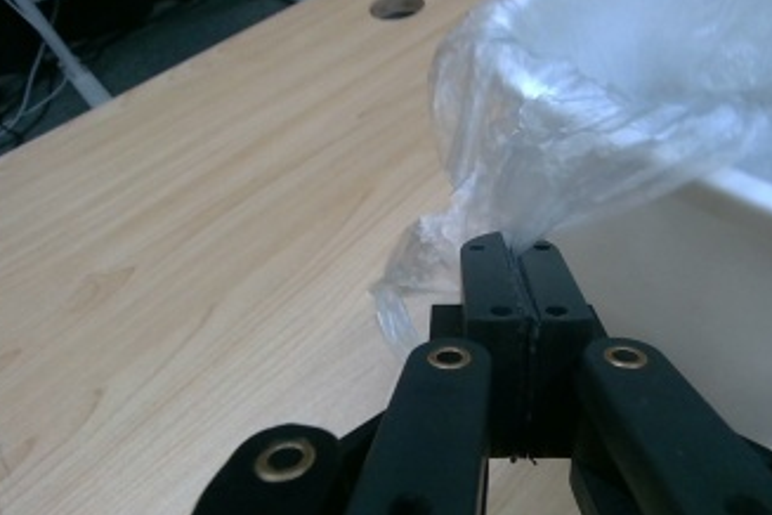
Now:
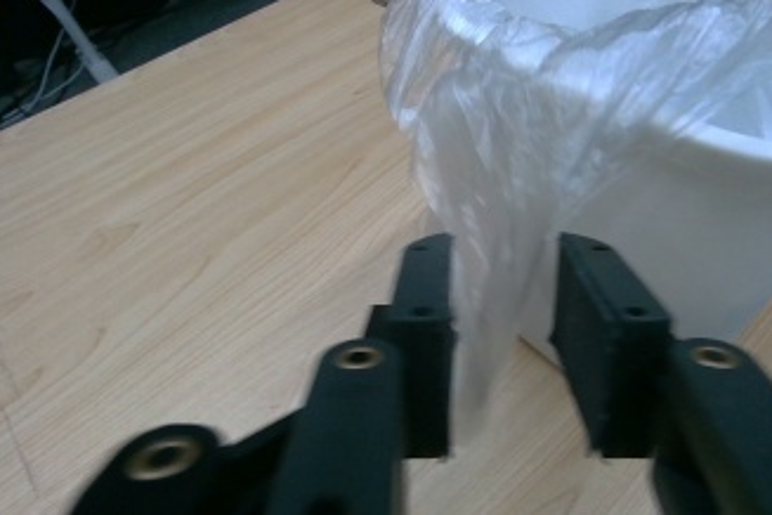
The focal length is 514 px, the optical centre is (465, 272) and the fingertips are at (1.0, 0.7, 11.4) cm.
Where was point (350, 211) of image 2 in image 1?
[363, 248]
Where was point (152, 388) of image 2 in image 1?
[157, 459]
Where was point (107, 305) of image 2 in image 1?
[103, 363]
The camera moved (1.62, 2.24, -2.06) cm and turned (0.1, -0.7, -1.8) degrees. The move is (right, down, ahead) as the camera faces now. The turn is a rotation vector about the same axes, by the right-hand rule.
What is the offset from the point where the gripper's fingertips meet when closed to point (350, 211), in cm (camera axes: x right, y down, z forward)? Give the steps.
In image 1: (363, 248)
Lens distortion: small
Without the rotation = (363, 248) rotated by (-0.1, 0.7, 1.8) degrees = (370, 246)
Parallax in y = 246 - 211 = 35 px
Pixels from centre = 246 - 272 = -26 px
Depth = (focal length · move down - pixels from centre · move ahead) / parallax = (514 · 2.24 - (-26) · (-2.06)) / 35 = (1151.36 - 53.56) / 35 = 1097.8 / 35 = 31.4 cm
Right of the camera = (x - centre x) · depth / focal length = (350 - 465) · 31.4 / 514 = -7.0 cm
Down from the camera = (y - centre y) · depth / focal length = (211 - 272) · 31.4 / 514 = -3.7 cm
Offset = (right, down, depth) - fingertips = (-7.0, -3.7, 31.4) - (1.0, 0.7, 11.4) = (-8.0, -4.4, 20.0) cm
Between the fingers? no
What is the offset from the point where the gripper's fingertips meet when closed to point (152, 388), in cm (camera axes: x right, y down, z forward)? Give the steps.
In image 1: (157, 459)
Lens distortion: small
Without the rotation = (157, 459) rotated by (-0.1, 0.7, 1.8) degrees = (160, 449)
Parallax in y = 449 - 388 = 61 px
Pixels from centre = 449 - 272 = 177 px
Depth = (focal length · move down - pixels from centre · move ahead) / parallax = (514 · 2.24 - 177 · (-2.06)) / 61 = (1151.36 - (-364.62)) / 61 = 1515.98 / 61 = 24.9 cm
Right of the camera ≈ -15.3 cm
Down from the camera ≈ 5.7 cm
Offset = (right, down, depth) - fingertips = (-15.3, 5.7, 24.9) - (1.0, 0.7, 11.4) = (-16.3, 5.0, 13.5) cm
Between the fingers? no
